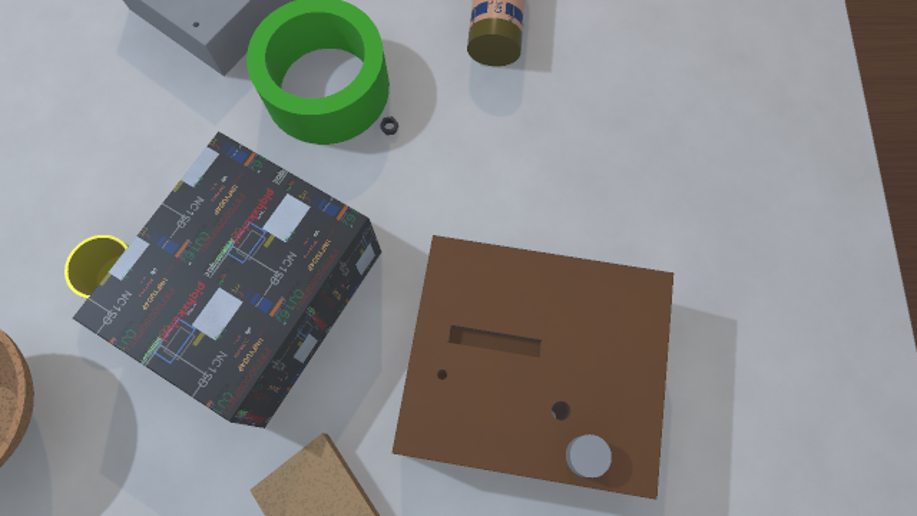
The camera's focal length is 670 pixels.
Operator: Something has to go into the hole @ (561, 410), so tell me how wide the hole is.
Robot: 0.5 in
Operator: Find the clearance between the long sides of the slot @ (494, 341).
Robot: 0.4 in
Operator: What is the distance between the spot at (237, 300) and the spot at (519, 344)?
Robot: 7.2 in
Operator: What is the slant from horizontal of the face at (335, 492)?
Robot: 18 deg
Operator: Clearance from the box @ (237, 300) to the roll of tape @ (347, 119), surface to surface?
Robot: 1.8 in
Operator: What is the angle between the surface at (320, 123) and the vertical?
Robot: 0 deg
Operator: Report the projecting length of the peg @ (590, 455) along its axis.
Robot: 0.7 in
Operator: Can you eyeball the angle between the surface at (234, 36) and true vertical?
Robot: 0 deg
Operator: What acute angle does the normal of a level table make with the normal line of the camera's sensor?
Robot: 17 deg
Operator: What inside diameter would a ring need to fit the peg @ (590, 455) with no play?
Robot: 0.9 in
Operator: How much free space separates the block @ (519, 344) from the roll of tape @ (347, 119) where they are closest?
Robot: 5.0 in
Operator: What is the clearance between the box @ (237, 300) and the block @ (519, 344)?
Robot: 1.7 in
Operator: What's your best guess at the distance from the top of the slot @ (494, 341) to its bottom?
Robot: 0.3 in
